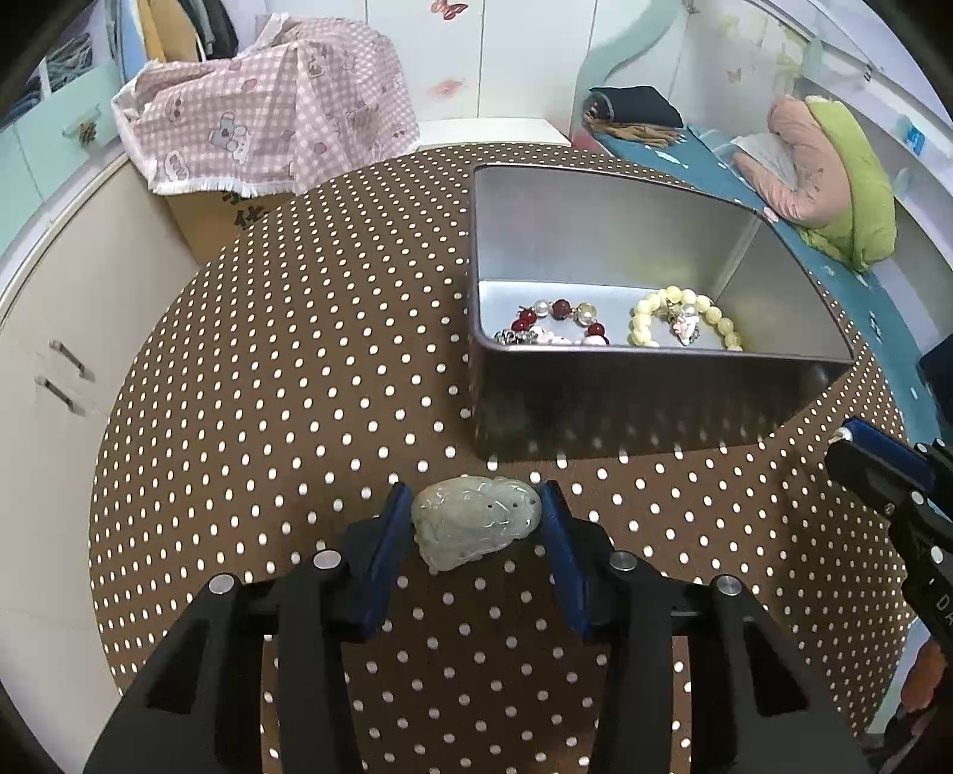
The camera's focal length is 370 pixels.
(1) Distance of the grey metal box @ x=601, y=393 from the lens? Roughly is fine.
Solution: ~9cm.
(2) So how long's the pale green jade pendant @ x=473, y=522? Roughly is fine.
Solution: ~4cm.
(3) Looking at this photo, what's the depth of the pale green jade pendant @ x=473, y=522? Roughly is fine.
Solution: ~11cm.
